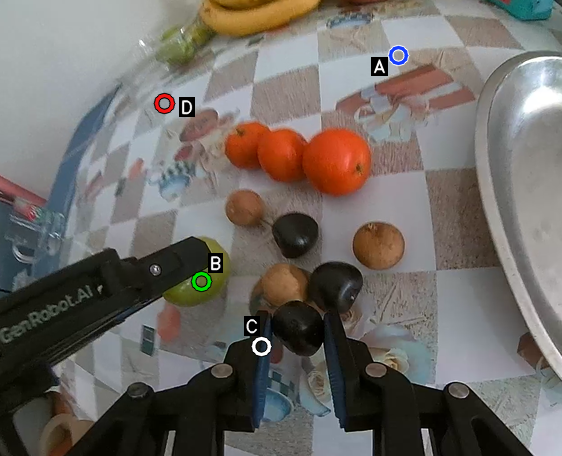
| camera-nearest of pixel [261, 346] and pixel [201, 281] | Pixel [261, 346]. |
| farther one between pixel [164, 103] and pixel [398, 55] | Pixel [164, 103]. |
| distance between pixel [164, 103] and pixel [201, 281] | 28.5 centimetres. |
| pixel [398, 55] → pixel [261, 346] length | 23.4 centimetres. |
